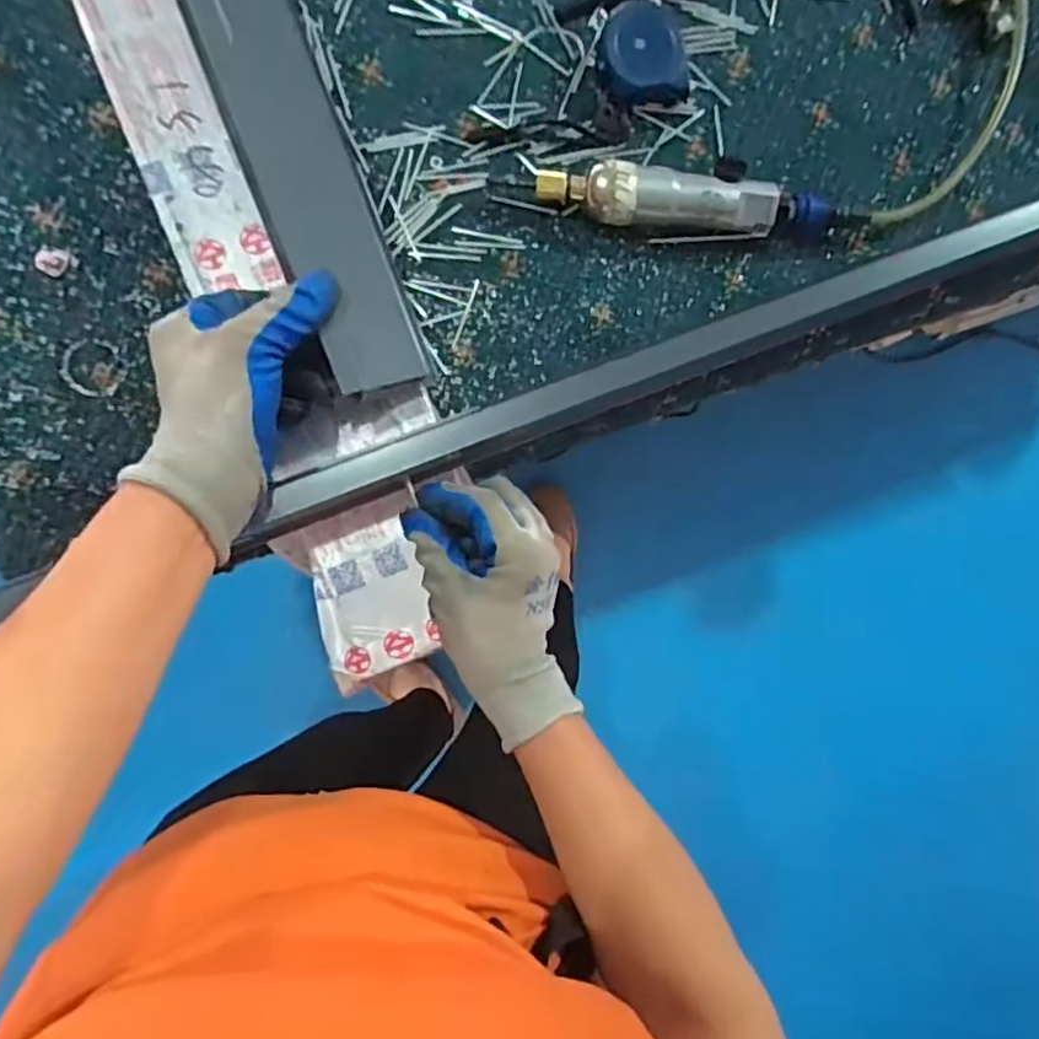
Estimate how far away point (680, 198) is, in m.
0.503
